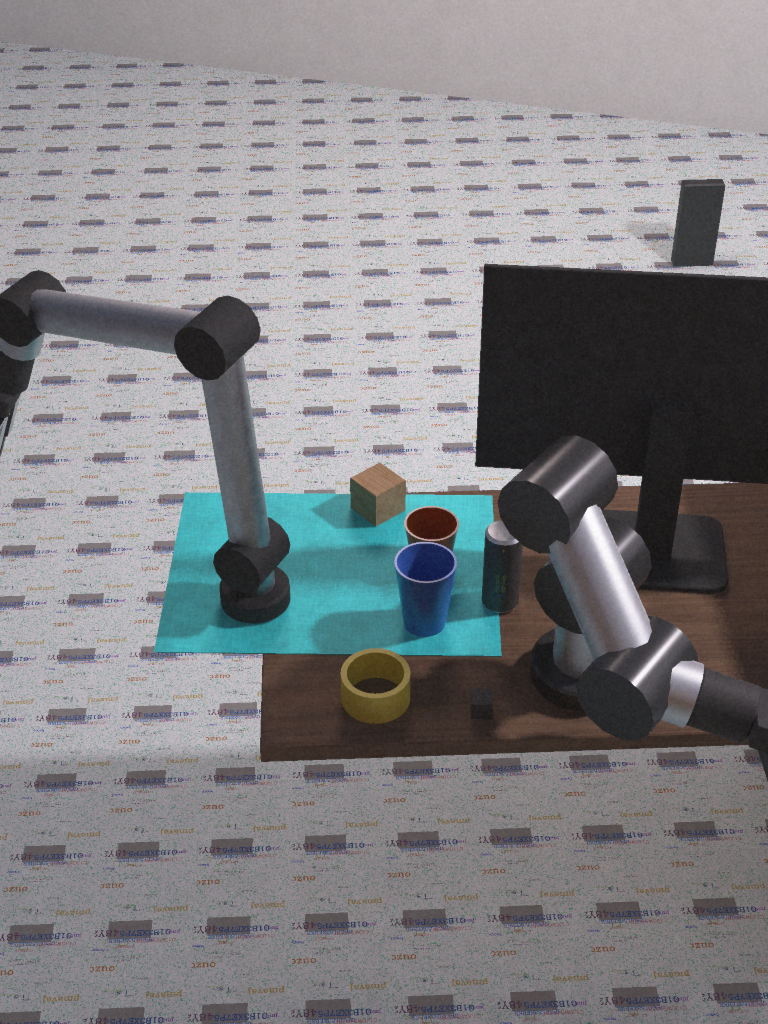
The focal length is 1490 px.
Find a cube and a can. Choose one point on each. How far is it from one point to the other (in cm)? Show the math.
Cube: at (378, 494), depth ≈ 223.5 cm
Can: at (501, 569), depth ≈ 206.5 cm
Difference across the image ≈ 20.1 cm
Depth difference = 223.5 − 206.5 = 17.0 cm
Distance = √(difference across the image² + depth difference²) = √(20.1² + 17.0²) = 26.3 cm
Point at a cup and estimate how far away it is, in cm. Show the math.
Position in the image: (425, 586)
Edges: (426, 542), (426, 636)
Apparent size = 636 − 542 = 94 px
Actual size ≈ 13.1 cm
Distance = focal length × actual size ÷ apparent size = 1490 × 13.1 ÷ 94 = 207.6 cm
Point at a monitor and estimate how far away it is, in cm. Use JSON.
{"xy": [632, 391], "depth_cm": 204.3}
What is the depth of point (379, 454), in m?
3.422
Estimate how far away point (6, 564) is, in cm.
312.9
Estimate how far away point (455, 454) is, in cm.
342.1
